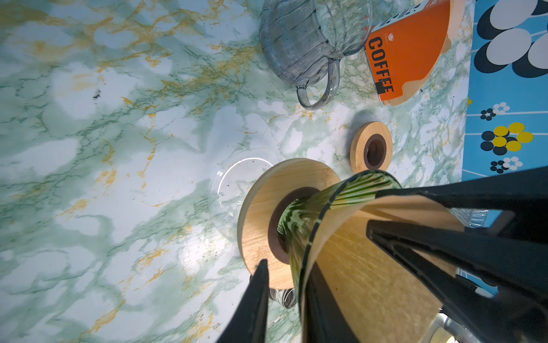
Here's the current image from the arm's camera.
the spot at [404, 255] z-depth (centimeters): 11.0
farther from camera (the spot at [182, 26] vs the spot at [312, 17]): spot at [182, 26]
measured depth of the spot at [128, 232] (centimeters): 19.9
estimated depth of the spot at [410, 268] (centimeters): 11.2
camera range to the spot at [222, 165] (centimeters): 23.7
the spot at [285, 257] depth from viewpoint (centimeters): 15.1
